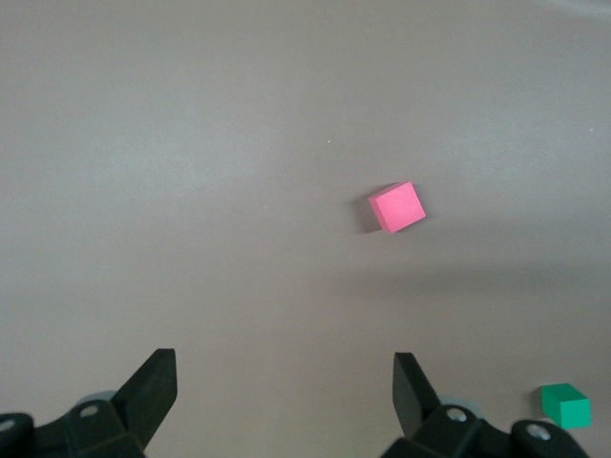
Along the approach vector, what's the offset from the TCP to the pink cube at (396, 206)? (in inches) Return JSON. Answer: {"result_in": 15.8}
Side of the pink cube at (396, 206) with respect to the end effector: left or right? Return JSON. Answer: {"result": "right"}
